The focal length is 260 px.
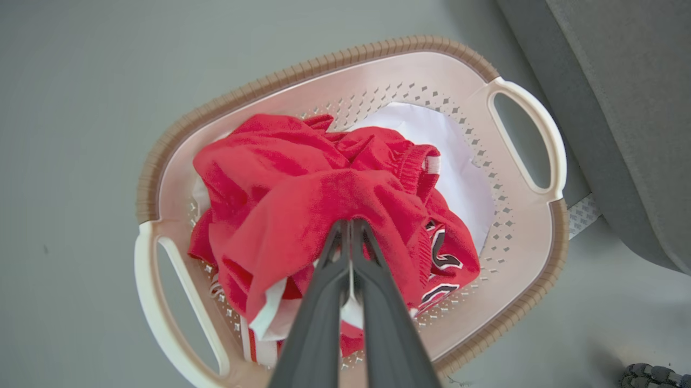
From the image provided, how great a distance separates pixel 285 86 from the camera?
0.641 ft

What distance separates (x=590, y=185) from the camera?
0.371 metres

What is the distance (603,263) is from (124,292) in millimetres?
660

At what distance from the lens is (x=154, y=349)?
27.8 cm

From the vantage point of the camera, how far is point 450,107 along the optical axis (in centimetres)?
26.7

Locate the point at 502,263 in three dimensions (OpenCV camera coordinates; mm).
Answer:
(146, 55, 244)

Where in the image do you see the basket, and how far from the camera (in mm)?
(377, 72), 231 mm

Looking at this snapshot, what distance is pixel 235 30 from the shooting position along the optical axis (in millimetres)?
343

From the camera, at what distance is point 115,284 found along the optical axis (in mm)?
279

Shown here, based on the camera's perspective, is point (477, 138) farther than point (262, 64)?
No

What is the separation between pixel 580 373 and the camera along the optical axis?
1.215 feet

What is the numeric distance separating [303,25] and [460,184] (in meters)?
0.302

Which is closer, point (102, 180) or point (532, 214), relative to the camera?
point (532, 214)

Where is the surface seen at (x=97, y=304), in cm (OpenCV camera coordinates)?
(-27.0, 10.9, 27.4)

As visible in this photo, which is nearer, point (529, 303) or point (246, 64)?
point (529, 303)

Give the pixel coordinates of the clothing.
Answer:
(303, 184)

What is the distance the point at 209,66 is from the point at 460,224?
0.352 m

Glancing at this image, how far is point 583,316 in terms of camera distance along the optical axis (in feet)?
1.253

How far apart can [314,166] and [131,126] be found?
277 mm
